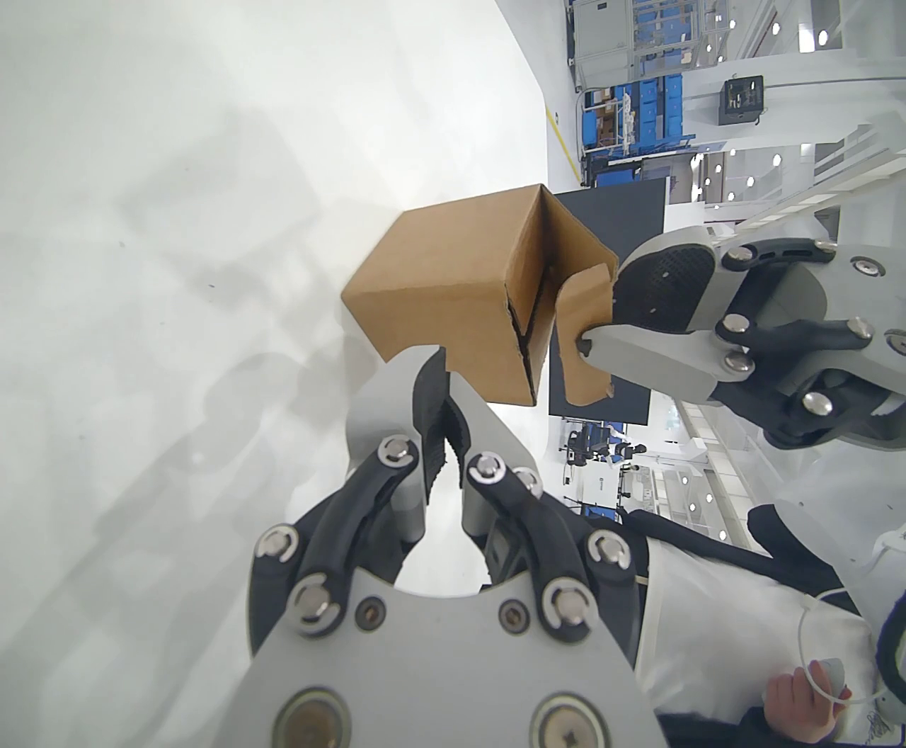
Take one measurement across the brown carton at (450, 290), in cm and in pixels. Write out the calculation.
Physical size ≈ 12.0 cm
Edge pixels: (346, 285), (611, 298)
Size in pixels = √((611 - 346)² + (298 - 285)²) = 265 px
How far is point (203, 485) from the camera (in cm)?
11.3
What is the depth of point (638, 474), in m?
6.04
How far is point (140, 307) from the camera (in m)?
0.10
